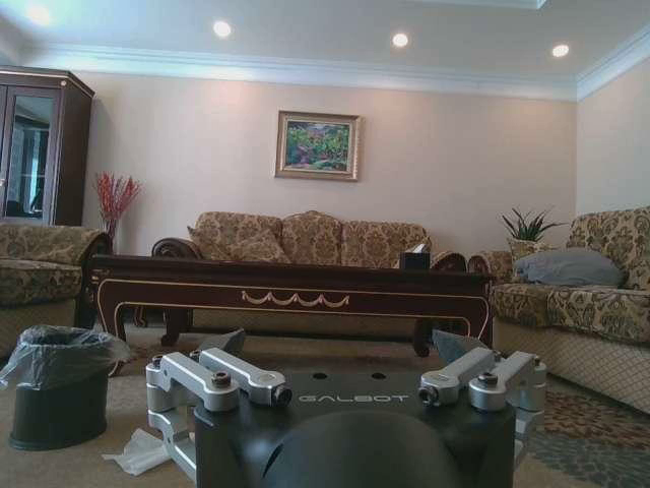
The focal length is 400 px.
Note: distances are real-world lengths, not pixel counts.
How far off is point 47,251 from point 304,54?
2790 millimetres

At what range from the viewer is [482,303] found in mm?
1713

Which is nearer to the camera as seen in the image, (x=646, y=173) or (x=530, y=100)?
(x=646, y=173)

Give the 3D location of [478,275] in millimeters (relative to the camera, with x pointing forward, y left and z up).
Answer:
(1700, -684, -118)

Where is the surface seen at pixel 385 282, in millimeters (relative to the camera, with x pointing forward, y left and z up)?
(1696, -281, -147)

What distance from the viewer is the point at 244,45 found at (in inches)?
143.97

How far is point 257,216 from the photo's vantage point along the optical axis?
11.623ft

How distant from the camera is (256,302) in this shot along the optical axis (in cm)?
168.6

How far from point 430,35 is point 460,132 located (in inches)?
38.60

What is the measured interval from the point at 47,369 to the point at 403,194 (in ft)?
10.905

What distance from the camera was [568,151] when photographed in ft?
12.903

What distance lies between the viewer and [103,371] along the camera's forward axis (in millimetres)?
1117

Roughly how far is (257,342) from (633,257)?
224.6cm

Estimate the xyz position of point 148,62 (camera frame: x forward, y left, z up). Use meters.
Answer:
(3.833, 1.657, 1.801)

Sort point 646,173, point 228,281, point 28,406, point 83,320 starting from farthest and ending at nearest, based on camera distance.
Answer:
point 646,173, point 83,320, point 228,281, point 28,406

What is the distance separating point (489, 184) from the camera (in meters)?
3.886

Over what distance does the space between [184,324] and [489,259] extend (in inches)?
83.49

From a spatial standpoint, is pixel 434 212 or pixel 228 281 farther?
pixel 434 212

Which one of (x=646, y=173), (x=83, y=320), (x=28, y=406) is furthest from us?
(x=646, y=173)

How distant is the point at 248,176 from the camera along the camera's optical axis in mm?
3817

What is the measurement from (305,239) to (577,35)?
9.313 feet

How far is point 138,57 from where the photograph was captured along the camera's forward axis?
3.817 meters
